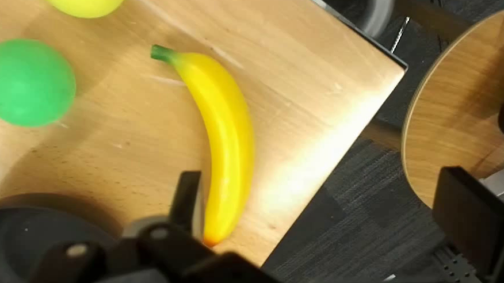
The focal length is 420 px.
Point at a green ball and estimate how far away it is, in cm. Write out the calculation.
Position in the image: (26, 80)
Opposite edges: (26, 39), (26, 126)
Size in the image = 126 - 39 = 87 px
Physical size ≈ 6.1 cm
Distance from the camera = focal length × physical size / size in the image = 420 × 6.1 / 87 = 29.4 cm
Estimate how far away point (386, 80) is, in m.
0.363
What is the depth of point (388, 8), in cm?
41.7
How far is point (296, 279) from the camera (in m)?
1.463
